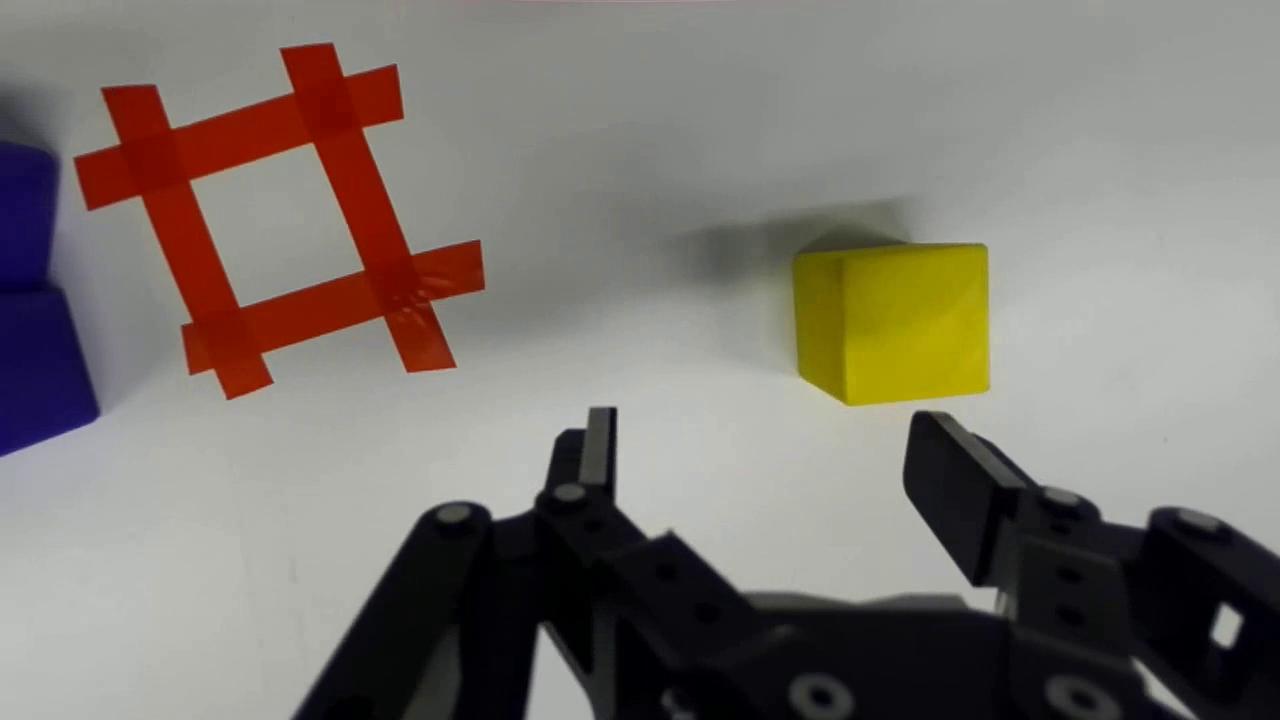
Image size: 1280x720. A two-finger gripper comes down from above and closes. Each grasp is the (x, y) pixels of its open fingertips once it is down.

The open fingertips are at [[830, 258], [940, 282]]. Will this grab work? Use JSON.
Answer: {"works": false, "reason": "too_narrow"}

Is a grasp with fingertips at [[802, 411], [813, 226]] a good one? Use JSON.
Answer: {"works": true}

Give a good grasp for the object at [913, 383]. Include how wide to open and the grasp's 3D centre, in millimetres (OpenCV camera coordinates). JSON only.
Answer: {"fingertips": [[816, 408], [953, 228]], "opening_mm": 81, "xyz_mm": [93, -14, 251]}

